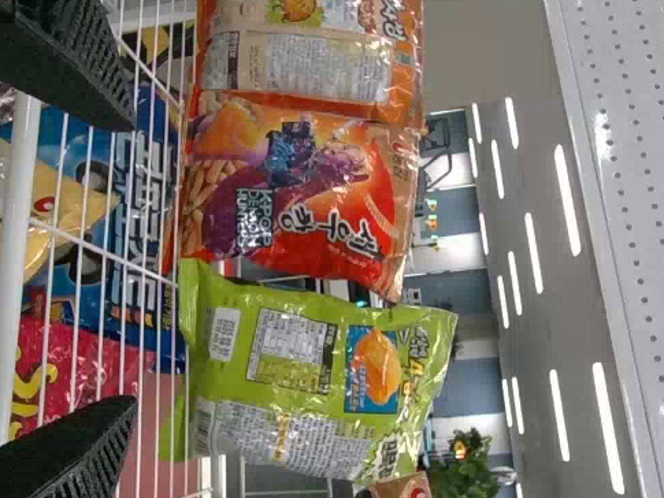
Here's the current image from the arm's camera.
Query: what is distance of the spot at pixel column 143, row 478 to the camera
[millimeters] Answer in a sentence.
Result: From where the picture was taken, the spot at pixel column 143, row 478 is about 412 mm away.
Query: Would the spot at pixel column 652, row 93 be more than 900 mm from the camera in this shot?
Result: no
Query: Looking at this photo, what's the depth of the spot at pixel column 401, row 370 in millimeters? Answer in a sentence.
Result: Along the camera's viewing axis, the spot at pixel column 401, row 370 is 445 mm out.
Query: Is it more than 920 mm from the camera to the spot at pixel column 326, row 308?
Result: no
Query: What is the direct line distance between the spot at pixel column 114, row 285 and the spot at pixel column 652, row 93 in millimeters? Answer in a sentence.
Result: In the real scene, the spot at pixel column 114, row 285 and the spot at pixel column 652, row 93 are separated by 501 mm, point to point.
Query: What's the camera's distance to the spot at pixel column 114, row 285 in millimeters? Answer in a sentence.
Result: The range from the camera to the spot at pixel column 114, row 285 is 461 mm.
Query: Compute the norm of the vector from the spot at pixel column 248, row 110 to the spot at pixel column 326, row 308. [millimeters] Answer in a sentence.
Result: A string stretched from the spot at pixel column 248, row 110 to the spot at pixel column 326, row 308 would measure 189 mm.
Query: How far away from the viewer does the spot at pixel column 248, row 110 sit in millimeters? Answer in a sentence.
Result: The distance between the camera and the spot at pixel column 248, row 110 comes out to 480 mm.
